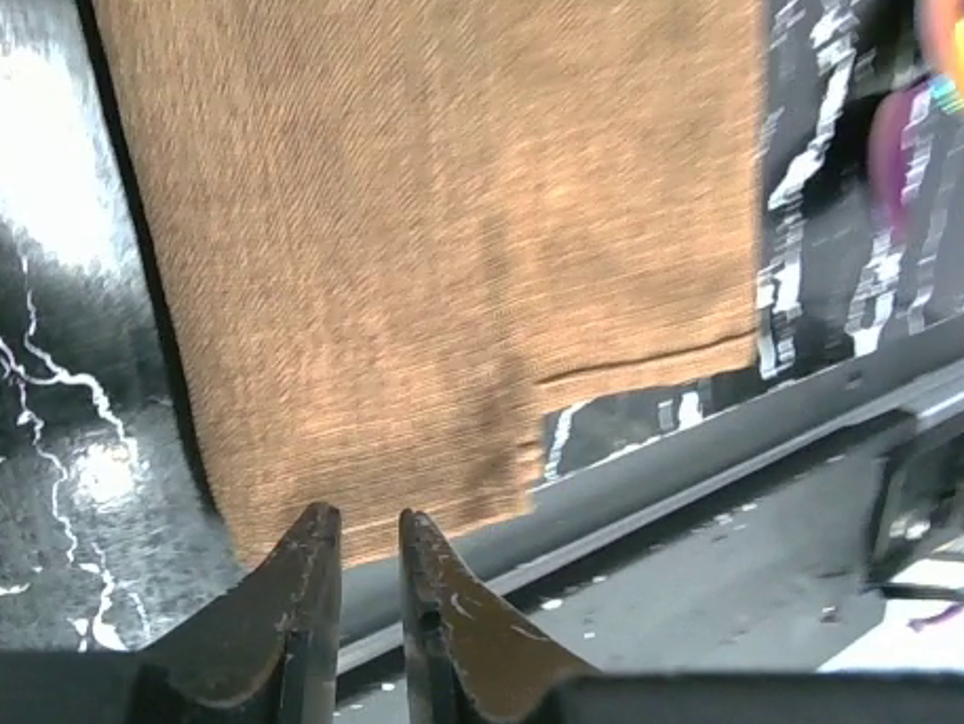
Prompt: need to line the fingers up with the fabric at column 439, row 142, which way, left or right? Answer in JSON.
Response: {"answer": "right"}

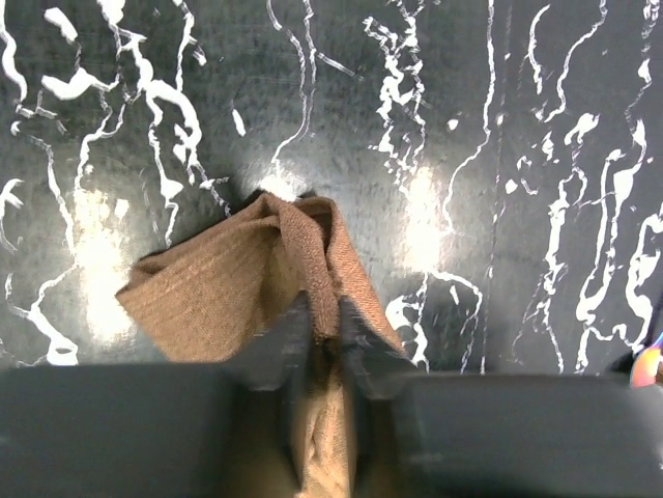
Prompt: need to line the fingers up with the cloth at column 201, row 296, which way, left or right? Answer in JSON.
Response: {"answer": "left"}

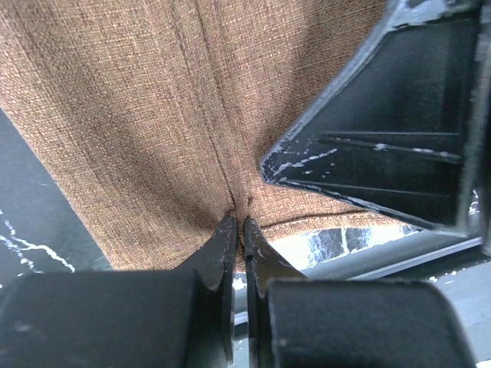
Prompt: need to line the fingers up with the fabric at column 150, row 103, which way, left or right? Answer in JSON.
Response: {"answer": "left"}

